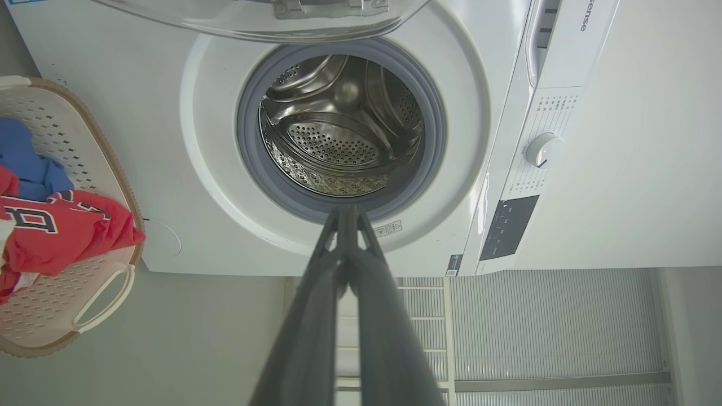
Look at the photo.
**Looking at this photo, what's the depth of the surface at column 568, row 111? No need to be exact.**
about 43 cm

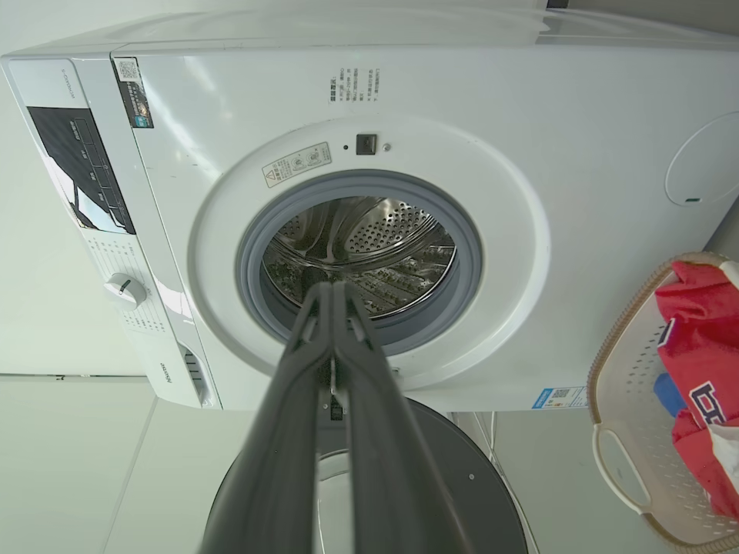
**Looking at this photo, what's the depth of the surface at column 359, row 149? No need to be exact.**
about 42 cm

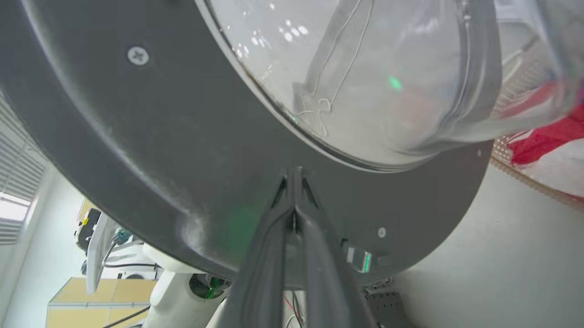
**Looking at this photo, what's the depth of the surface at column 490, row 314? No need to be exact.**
about 41 cm

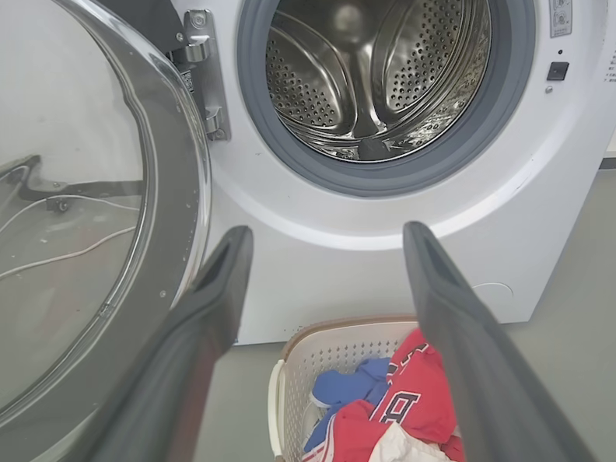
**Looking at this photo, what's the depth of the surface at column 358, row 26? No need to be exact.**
about 73 cm

